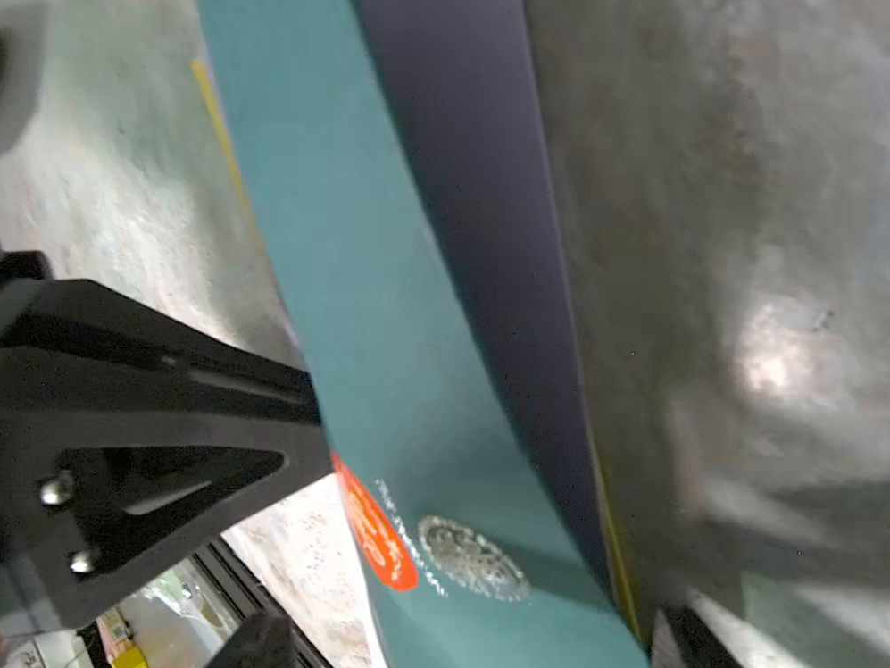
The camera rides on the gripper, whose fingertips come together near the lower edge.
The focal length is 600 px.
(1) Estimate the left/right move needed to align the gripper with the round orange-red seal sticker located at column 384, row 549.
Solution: left 0.6 inches
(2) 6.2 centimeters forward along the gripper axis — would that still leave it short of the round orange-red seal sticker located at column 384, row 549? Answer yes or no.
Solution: no
